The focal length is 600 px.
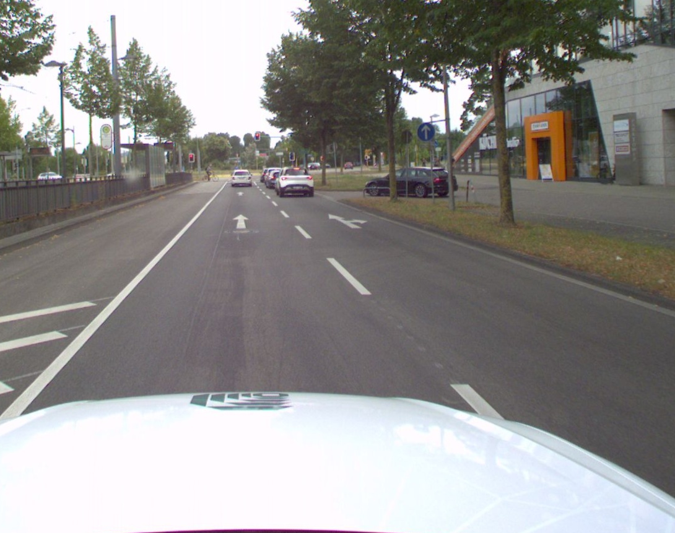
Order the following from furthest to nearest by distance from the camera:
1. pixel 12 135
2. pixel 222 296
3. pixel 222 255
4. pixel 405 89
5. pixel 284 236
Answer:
1. pixel 12 135
2. pixel 405 89
3. pixel 284 236
4. pixel 222 255
5. pixel 222 296

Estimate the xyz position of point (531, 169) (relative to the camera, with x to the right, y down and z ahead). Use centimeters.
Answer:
(1196, -631, 4079)

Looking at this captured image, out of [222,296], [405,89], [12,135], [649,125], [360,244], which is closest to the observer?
[222,296]

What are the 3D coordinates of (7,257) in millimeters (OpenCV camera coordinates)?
(-6053, -105, 10218)

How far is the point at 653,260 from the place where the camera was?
9512 mm

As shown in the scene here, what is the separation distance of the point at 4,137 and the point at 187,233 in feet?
107

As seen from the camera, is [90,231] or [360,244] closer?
[360,244]

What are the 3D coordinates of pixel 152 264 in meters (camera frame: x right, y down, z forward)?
(-3.07, -0.02, 9.57)

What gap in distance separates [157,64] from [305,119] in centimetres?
1368

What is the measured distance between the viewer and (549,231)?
13254mm

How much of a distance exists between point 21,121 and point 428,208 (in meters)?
33.1

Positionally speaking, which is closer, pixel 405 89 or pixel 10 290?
pixel 10 290

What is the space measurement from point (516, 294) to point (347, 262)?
309 cm

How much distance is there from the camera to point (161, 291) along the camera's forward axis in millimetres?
7452

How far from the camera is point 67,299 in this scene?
6.88m

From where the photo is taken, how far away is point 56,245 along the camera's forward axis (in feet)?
39.3

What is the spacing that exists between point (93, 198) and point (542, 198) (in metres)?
18.0

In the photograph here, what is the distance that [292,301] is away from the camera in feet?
23.1

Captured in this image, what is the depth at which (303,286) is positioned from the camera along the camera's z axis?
784cm

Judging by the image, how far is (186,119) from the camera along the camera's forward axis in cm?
4138

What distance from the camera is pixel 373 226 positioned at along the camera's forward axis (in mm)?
16356

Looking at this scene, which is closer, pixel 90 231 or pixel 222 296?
pixel 222 296

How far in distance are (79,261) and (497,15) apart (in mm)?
9300
